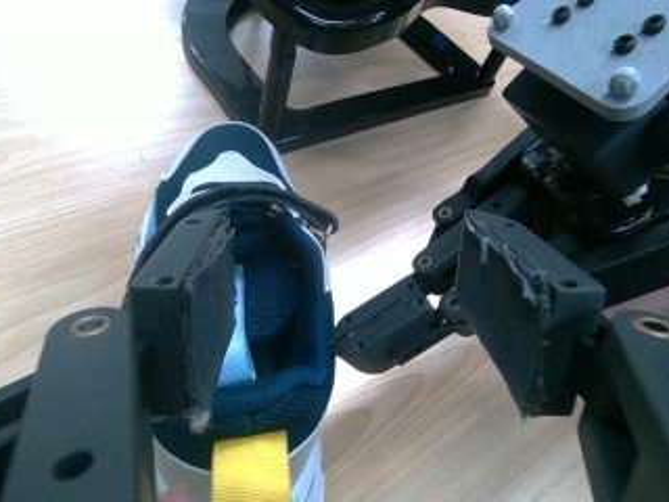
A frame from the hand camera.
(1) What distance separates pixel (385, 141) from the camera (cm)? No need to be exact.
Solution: 37
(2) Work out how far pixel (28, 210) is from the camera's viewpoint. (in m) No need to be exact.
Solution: 0.25
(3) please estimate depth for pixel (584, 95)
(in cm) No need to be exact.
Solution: 12
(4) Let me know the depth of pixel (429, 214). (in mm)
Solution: 334
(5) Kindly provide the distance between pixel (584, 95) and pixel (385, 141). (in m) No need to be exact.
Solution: 0.26
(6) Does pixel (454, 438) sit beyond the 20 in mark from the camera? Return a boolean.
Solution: false
